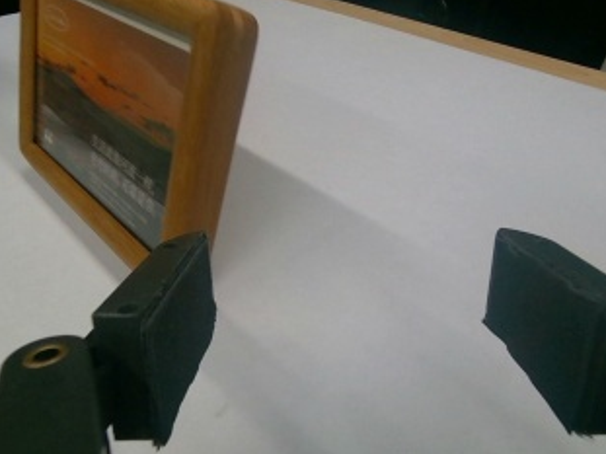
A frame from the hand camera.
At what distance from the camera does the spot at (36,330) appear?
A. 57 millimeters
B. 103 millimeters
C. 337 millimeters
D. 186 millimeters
D
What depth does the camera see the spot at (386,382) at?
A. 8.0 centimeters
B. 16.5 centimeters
B
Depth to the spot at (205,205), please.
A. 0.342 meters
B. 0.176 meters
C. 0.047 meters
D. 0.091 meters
B
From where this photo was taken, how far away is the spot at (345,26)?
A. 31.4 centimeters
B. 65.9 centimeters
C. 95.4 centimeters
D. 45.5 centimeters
D
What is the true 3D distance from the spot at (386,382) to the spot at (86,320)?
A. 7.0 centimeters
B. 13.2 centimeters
B
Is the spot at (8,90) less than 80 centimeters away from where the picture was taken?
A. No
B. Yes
B
